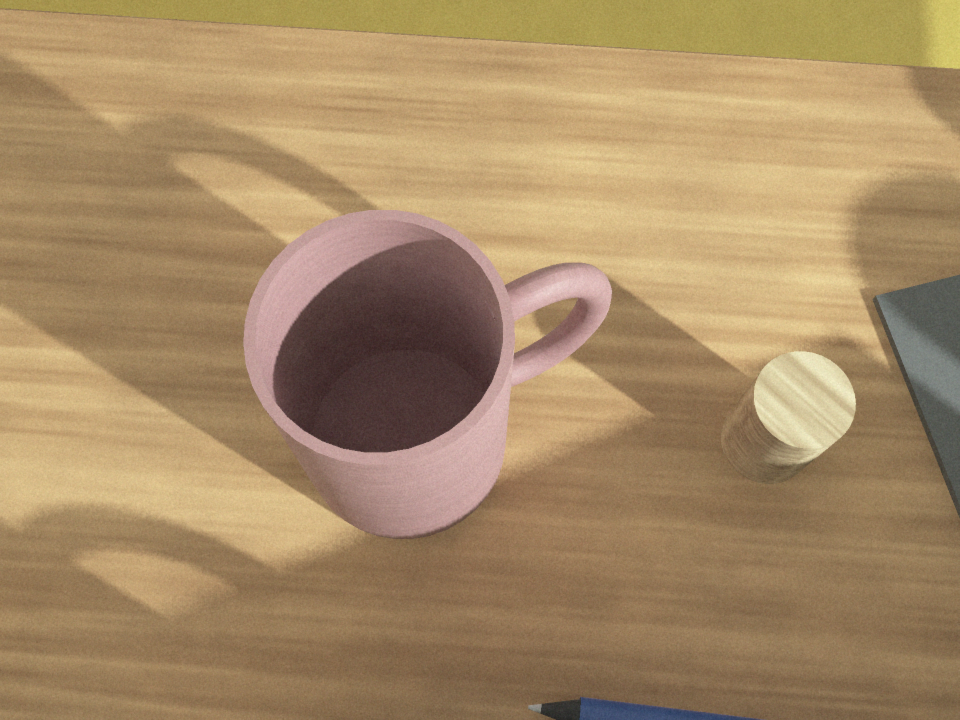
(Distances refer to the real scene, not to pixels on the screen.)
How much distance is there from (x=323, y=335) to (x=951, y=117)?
254 mm

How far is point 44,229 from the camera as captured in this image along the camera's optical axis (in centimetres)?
41.1

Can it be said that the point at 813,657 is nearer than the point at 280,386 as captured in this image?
No

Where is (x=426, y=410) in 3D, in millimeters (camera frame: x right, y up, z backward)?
(-18, -17, -385)

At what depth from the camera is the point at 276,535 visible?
37.6 cm

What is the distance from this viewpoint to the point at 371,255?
315 millimetres

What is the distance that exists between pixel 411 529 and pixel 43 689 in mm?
128

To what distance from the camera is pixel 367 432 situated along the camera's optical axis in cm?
38.3

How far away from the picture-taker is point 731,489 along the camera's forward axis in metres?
0.381

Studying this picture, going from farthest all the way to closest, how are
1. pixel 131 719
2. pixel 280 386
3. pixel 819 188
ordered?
pixel 819 188 > pixel 131 719 > pixel 280 386

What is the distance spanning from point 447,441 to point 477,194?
16.2 cm

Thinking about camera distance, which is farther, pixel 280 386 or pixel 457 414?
pixel 457 414

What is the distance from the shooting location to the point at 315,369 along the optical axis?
0.362 meters

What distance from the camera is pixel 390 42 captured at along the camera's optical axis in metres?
0.437

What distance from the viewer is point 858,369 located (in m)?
0.395

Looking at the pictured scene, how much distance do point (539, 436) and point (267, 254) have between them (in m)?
0.118

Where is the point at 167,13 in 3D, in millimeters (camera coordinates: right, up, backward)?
(-364, 404, -1318)

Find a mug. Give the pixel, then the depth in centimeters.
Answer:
(402, 362), 39.1 centimeters
